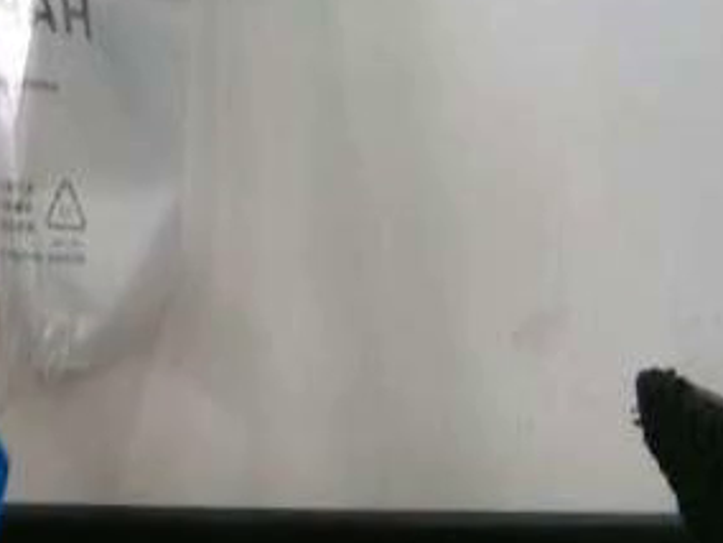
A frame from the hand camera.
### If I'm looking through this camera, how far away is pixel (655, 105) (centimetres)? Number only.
52.2

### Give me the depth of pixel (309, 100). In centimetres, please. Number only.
49.9

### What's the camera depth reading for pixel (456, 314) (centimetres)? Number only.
55.0

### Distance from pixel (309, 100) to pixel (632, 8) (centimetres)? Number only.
18.1

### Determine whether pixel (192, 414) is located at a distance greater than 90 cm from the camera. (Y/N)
N

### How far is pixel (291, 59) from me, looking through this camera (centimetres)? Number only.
49.1

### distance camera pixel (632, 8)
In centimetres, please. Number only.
50.3

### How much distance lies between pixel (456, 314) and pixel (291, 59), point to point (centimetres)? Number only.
16.2

